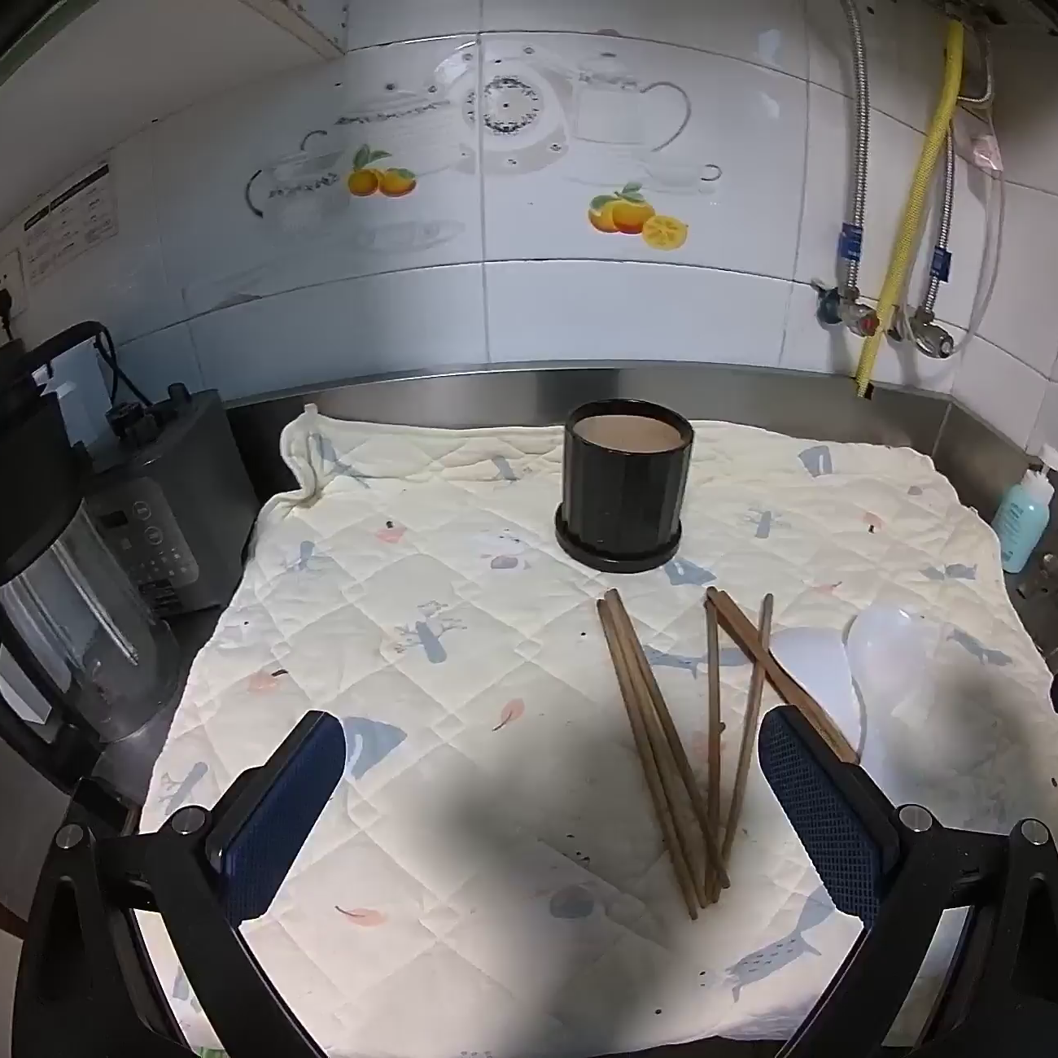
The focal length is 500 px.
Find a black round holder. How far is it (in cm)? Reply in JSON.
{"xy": [627, 453], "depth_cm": 34.4}
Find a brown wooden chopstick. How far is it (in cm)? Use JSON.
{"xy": [732, 618], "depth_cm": 36.6}
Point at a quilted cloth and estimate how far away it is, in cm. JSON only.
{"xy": [478, 898], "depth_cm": 22.1}
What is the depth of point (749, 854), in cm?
23.4
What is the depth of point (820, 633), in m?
0.357
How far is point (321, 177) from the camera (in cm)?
32.5
